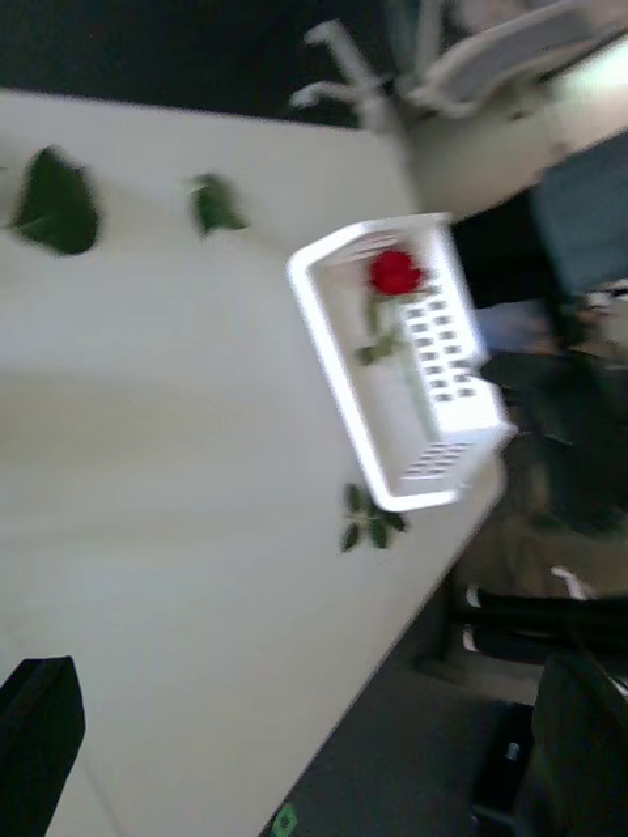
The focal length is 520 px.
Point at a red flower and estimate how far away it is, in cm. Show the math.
Pixel: (389, 271)
Opposite edges: (369, 272), (424, 272)
Size in pixels = 424 - 369 = 55 px
Physical size ~ 8.8 cm
Depth = focal length * physical size / size in pixels = 520 * 8.8 / 55 = 83.2 cm
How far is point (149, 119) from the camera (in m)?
0.55
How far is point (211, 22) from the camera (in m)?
1.84
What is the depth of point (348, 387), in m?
0.67
